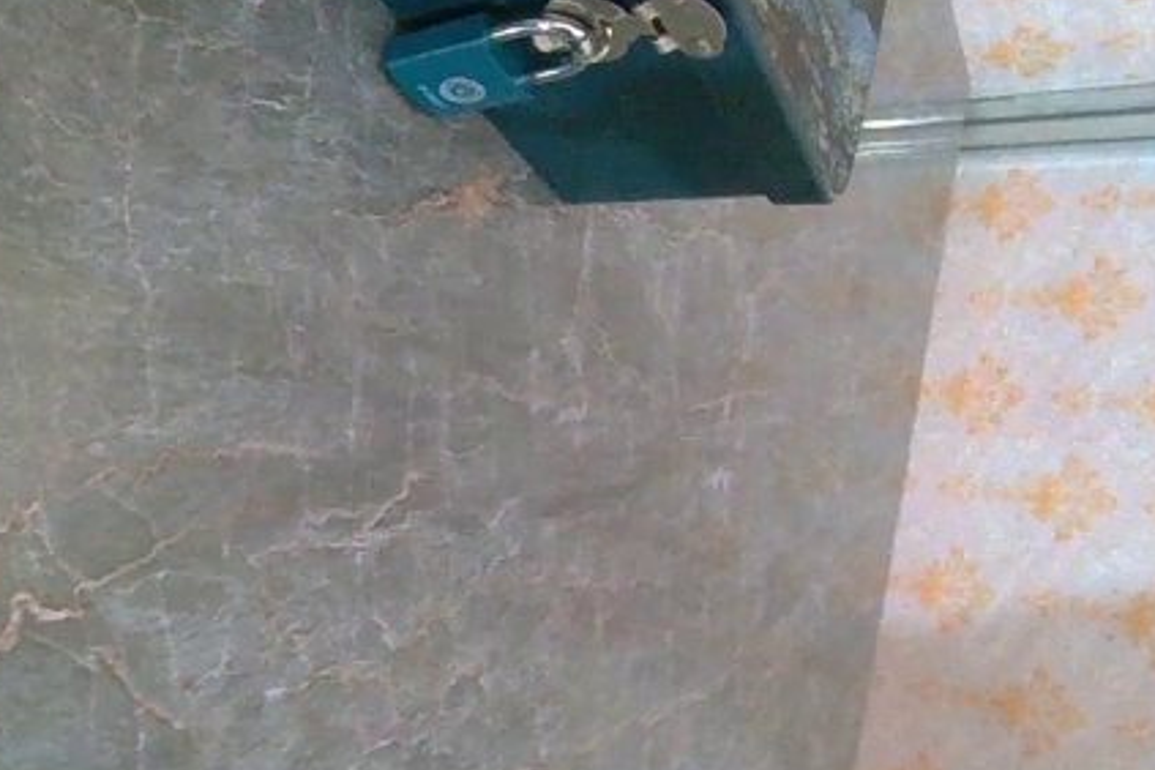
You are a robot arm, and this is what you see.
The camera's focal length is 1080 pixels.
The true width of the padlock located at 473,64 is 0.8 in.
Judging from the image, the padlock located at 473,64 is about 1.7 in long.
